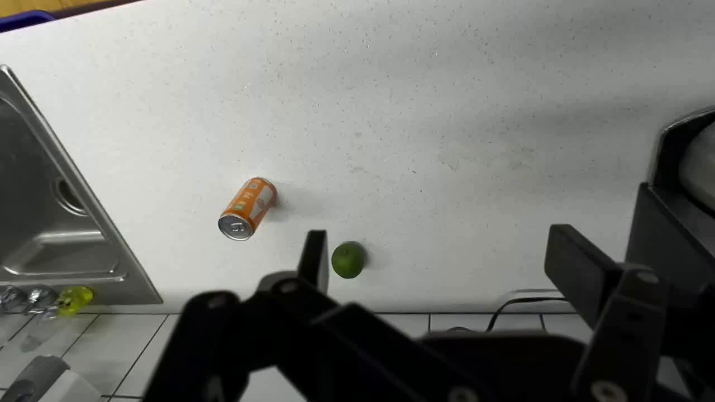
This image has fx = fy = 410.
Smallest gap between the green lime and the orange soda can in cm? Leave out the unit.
13.4
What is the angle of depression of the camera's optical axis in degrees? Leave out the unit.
54
